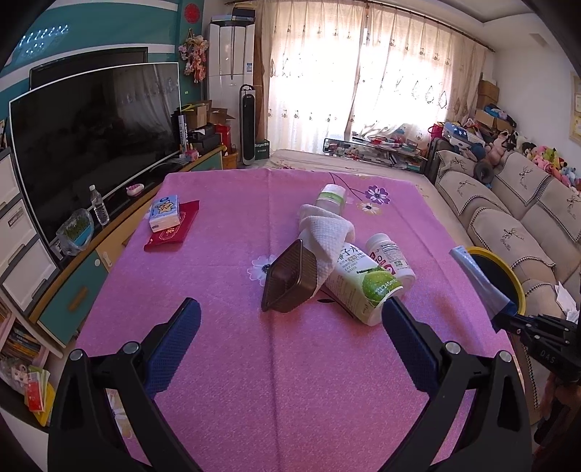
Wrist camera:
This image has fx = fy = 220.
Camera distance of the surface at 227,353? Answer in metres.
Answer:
about 0.19 m
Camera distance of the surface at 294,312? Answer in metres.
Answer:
about 0.24 m
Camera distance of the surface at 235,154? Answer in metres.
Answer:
about 2.17 m
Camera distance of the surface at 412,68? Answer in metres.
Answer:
about 1.74 m
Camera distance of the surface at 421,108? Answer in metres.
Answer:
about 2.03 m
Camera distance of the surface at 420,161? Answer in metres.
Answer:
about 2.17 m
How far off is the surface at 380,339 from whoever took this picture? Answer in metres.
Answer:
about 0.21 m
